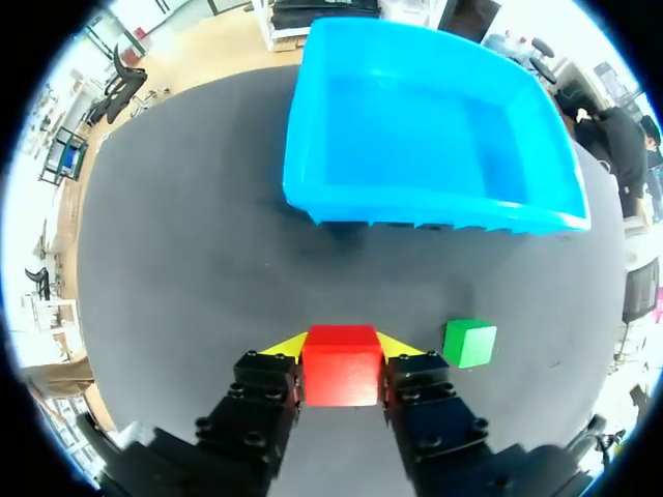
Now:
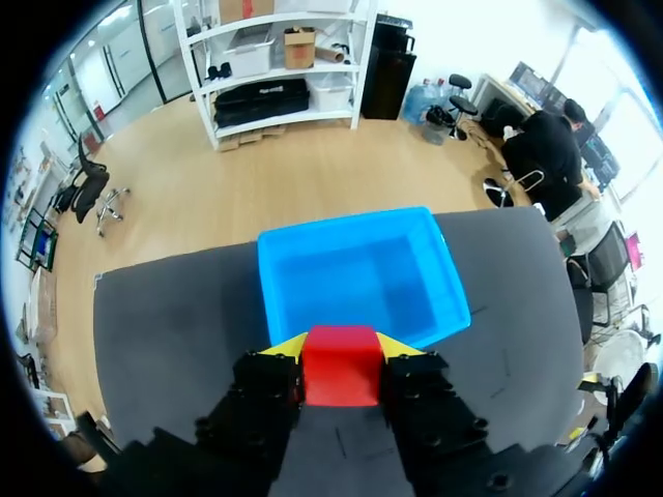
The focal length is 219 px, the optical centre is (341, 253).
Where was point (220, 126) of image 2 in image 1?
[276, 28]
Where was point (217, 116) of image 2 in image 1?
[274, 18]
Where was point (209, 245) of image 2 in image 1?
hidden
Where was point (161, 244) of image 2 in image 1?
hidden
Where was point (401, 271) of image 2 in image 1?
[495, 140]
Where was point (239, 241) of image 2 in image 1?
hidden
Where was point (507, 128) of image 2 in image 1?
[581, 111]
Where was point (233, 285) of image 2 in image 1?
[257, 104]
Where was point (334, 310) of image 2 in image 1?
[402, 147]
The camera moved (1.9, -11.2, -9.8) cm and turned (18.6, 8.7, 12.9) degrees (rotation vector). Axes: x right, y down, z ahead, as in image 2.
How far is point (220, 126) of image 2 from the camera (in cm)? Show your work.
Match in image 1: (276, 28)
Lens distortion: too large to triangulate
Depth by eye ≈ 120.3 cm
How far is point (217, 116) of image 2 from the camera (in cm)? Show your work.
Match in image 1: (274, 18)
Lens distortion: too large to triangulate
Depth by eye ≈ 111.0 cm
